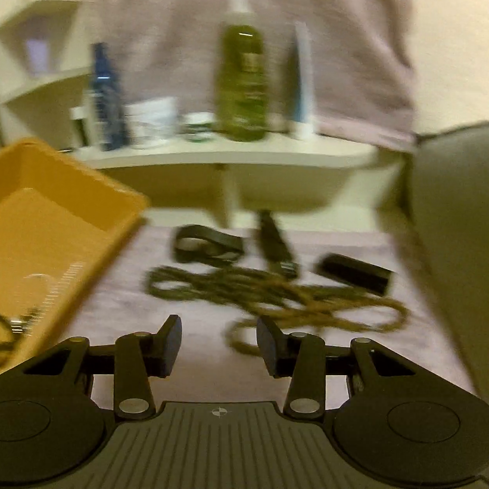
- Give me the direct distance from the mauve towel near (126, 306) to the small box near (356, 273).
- 0.212 metres
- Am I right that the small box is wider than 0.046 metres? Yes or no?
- No
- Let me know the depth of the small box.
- 0.242 metres
